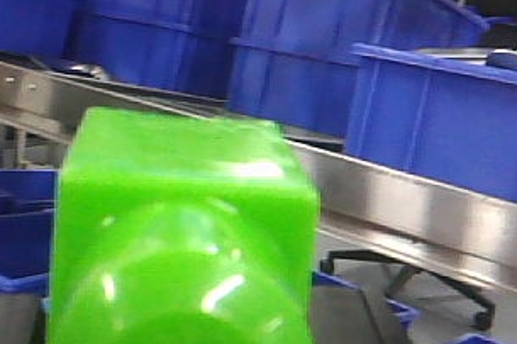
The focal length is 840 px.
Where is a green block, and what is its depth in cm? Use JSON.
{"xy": [178, 282], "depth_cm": 8.7}
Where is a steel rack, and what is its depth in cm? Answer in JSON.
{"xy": [475, 222], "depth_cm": 101.2}
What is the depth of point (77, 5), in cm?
200.5
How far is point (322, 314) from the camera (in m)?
0.107
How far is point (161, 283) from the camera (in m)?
0.087
